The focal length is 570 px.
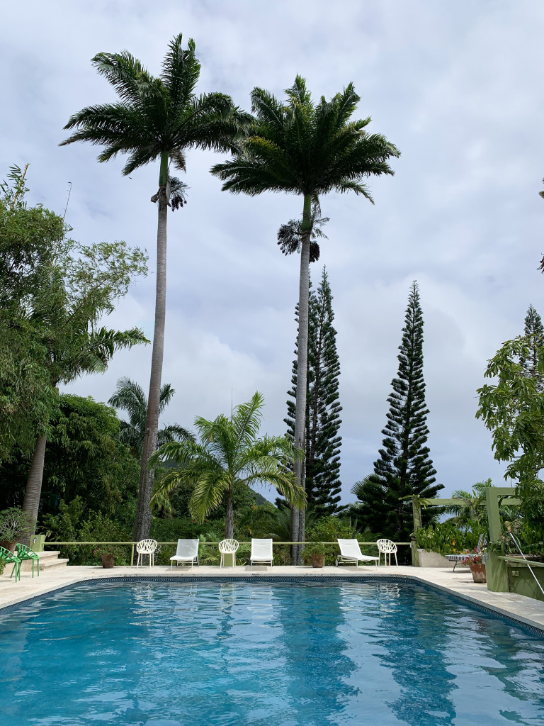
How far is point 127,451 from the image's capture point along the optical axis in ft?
59.4

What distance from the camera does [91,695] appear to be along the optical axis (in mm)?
3861

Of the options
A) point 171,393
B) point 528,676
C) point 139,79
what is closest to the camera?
point 528,676

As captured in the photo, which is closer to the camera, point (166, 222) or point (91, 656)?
point (91, 656)

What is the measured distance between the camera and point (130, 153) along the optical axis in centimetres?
1492

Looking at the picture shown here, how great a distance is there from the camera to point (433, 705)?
12.1ft

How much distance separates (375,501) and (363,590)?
38.4 feet

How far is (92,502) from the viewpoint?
1566 centimetres

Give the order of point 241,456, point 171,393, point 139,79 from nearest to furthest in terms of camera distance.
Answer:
1. point 241,456
2. point 139,79
3. point 171,393

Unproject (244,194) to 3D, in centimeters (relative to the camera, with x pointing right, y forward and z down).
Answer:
(-77, 1603, -476)

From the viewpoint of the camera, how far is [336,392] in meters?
21.9

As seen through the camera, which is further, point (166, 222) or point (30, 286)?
point (166, 222)

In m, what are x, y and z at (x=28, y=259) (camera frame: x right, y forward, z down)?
(-4.11, 9.57, -1.75)

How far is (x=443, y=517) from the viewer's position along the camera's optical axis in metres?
19.9

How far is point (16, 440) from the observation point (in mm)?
10195

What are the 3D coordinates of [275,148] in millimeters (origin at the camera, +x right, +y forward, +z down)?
(97, 14148, -5352)

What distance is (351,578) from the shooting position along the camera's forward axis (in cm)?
976

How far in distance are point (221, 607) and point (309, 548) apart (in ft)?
15.7

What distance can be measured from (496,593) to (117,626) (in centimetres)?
505

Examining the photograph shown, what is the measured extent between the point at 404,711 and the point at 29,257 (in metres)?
8.70

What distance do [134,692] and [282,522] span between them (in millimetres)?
12475

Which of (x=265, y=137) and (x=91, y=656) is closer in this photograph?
(x=91, y=656)

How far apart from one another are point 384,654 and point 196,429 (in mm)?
6968
